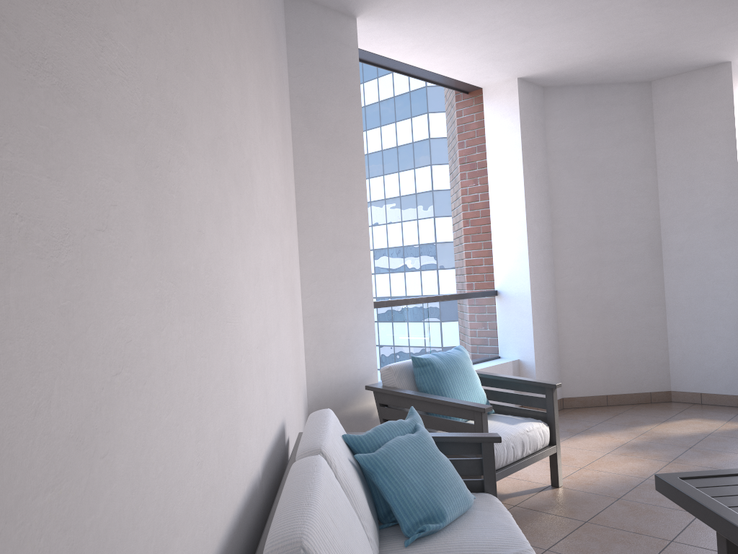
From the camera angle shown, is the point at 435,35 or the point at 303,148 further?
the point at 435,35

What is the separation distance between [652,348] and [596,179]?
160 centimetres

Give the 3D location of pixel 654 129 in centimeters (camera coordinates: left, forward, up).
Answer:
(-258, 578, 133)

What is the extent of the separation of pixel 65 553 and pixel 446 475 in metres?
1.74

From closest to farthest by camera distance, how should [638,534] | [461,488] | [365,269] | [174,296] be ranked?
[174,296] → [461,488] → [638,534] → [365,269]

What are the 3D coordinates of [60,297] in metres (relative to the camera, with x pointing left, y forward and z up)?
(0.31, 0.64, -0.02)

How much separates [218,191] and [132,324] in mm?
659

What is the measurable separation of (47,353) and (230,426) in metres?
0.86

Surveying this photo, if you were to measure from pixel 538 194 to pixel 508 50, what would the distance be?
4.41 feet

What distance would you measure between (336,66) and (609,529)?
2.93 m

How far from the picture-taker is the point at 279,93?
3.01 meters

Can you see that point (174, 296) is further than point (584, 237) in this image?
No

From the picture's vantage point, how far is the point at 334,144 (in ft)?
12.6

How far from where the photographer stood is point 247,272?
1.79 meters

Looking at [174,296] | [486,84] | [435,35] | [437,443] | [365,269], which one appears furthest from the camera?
[486,84]

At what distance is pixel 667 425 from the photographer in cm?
494

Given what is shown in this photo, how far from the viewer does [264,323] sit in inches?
81.0

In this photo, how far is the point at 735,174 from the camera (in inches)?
211

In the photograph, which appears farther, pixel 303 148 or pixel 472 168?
pixel 472 168

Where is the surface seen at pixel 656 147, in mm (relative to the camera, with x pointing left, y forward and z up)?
(-2598, 5781, 1170)

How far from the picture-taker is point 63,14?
684 millimetres

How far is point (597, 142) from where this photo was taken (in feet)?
18.9

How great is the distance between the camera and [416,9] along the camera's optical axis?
3935mm
